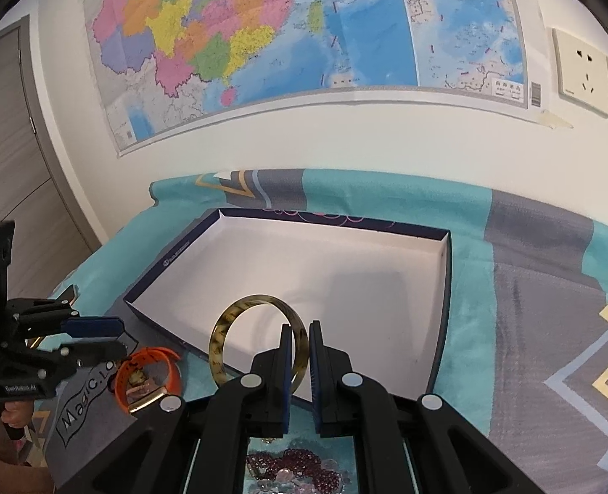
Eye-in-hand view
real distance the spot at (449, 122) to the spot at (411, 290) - 19.8 centimeters
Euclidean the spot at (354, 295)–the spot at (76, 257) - 151.7 centimeters
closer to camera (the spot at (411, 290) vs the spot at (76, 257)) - the spot at (411, 290)
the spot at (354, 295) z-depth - 21.8 centimeters
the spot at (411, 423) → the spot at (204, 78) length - 47.6 centimeters
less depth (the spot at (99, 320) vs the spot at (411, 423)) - the spot at (411, 423)
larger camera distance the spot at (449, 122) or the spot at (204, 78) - the spot at (204, 78)
